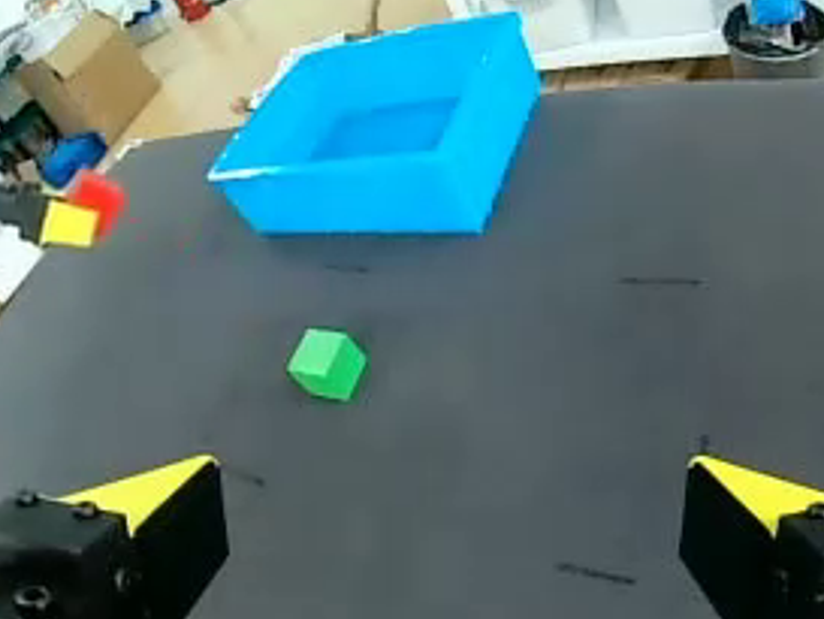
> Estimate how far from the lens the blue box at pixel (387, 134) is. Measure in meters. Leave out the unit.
0.543
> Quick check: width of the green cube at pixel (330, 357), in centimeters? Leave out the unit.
4.3
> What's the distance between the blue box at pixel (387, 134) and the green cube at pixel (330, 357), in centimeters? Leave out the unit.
24.7
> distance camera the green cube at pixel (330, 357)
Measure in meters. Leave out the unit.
0.354
